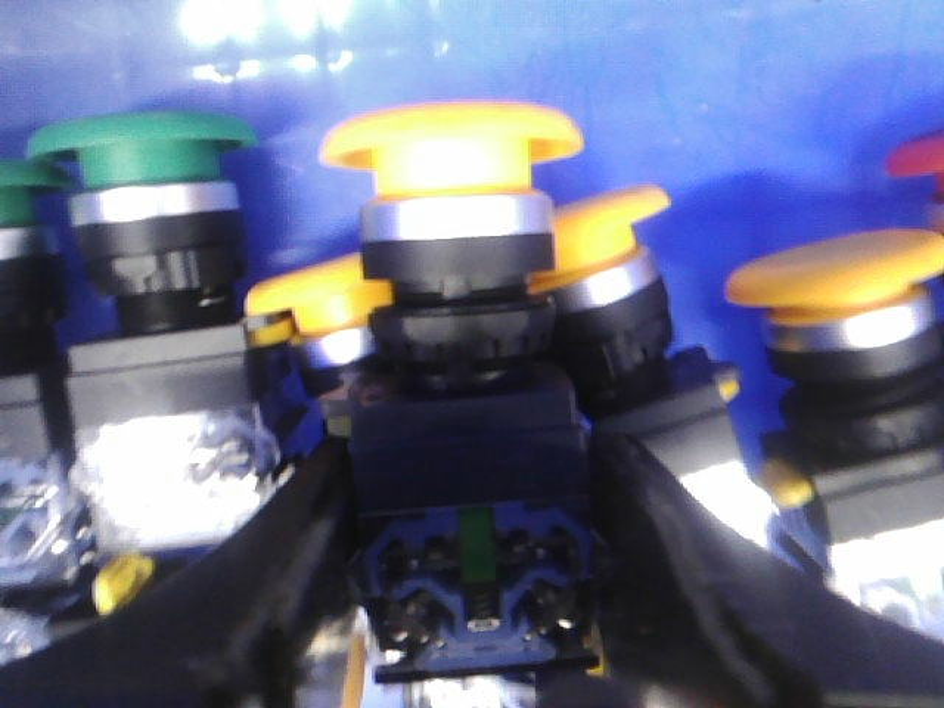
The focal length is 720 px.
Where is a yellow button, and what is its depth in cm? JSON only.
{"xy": [460, 146], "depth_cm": 9.7}
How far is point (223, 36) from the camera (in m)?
0.147
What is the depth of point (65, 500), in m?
0.130
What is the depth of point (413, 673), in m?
0.107
